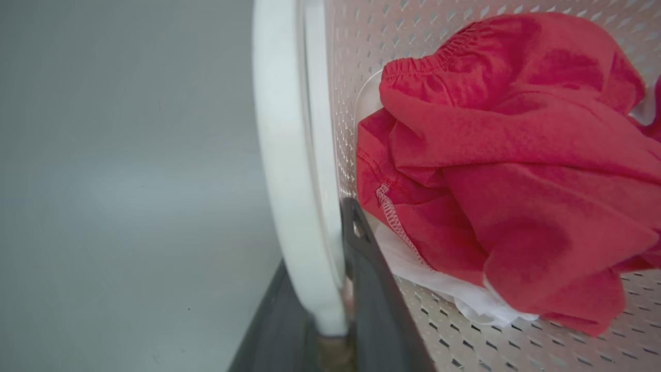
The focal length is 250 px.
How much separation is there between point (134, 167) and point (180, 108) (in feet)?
0.281

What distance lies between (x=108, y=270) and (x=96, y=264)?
0.056 feet

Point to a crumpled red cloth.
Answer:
(516, 170)

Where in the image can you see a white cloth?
(438, 284)

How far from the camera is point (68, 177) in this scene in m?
0.292

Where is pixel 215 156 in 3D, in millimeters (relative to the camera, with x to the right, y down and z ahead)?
(-121, -44, 266)

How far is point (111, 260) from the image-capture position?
269mm

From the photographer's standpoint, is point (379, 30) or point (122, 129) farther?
point (122, 129)

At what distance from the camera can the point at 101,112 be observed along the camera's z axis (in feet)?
0.978

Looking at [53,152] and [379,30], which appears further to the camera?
[53,152]

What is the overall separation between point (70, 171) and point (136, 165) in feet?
0.313

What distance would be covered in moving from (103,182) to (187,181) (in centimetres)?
11.2

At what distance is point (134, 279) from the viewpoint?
0.859 feet

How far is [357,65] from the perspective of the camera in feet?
0.557

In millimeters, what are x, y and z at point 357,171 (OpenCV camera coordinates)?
(18, -18, 169)

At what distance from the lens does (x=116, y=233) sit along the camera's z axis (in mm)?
274

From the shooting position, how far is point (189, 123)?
28.0 cm

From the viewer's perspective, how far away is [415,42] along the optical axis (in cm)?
17.8
